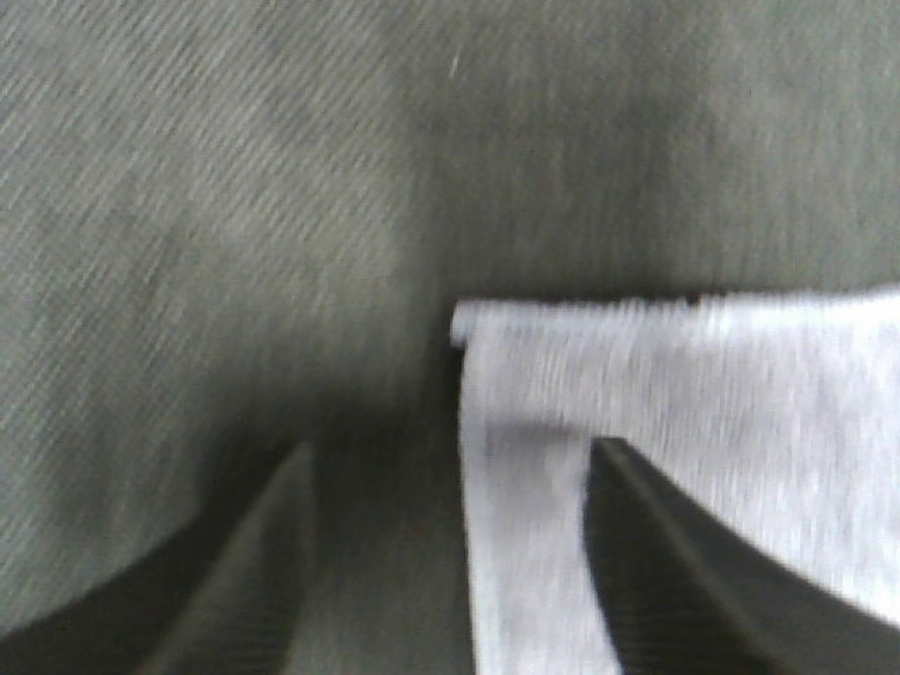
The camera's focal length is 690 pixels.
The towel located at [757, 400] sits 6 cm from the gripper's fingertips.
